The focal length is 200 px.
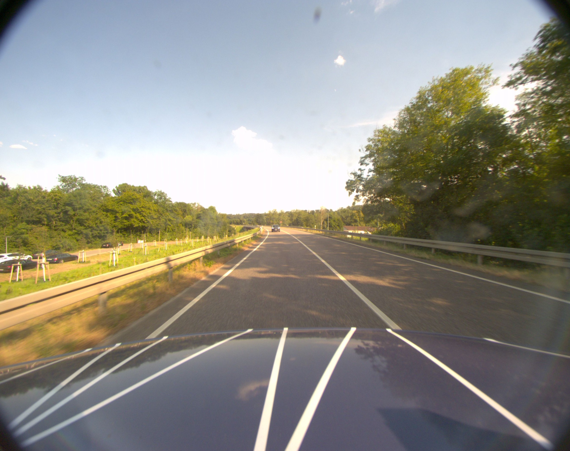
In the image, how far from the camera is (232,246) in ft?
37.8

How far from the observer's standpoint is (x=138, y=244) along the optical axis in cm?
6225

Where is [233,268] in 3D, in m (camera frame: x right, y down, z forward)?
(-2.11, 1.61, 8.00)

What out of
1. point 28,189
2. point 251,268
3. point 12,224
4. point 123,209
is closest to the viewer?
point 251,268

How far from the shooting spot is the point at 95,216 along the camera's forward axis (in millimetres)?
52056

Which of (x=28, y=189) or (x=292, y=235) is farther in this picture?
(x=28, y=189)

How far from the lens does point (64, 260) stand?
31767mm

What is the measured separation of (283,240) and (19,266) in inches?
1094

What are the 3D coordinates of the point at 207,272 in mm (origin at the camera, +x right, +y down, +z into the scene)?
(-2813, 1581, 7135)

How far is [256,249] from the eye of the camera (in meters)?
14.1

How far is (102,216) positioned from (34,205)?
14.6 metres

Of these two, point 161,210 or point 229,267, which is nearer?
point 229,267

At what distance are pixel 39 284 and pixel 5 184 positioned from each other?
2532 inches

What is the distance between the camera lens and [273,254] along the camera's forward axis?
1129 centimetres

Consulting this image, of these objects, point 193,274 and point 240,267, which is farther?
point 240,267

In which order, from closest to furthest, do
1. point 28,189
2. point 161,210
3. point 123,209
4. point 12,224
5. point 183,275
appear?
point 183,275
point 12,224
point 28,189
point 123,209
point 161,210

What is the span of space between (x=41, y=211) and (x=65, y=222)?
11.2 metres

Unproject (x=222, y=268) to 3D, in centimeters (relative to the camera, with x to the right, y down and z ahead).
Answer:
(-253, 161, 795)

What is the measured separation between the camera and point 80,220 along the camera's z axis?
4658 centimetres

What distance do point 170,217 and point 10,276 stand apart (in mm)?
55063

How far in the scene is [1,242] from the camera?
31.0 m

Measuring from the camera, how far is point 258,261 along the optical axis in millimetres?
9134

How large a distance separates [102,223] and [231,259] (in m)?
60.2
